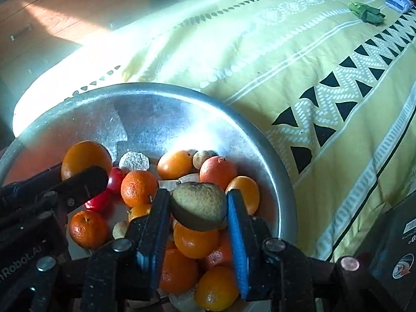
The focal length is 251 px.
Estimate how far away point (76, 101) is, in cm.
26.0
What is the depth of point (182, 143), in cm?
29.4
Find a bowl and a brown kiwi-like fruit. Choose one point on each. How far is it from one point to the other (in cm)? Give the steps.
Bowl: pixel (239, 132), depth ≈ 25.4 cm
Brown kiwi-like fruit: pixel (198, 205), depth ≈ 11.1 cm
Gap across the image ≈ 5.8 cm
Depth gap = 25.4 - 11.1 = 14.3 cm
Distance = √(gap across the image² + depth gap²) = √(5.8² + 14.3²) = 15.4 cm
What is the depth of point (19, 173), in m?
0.21
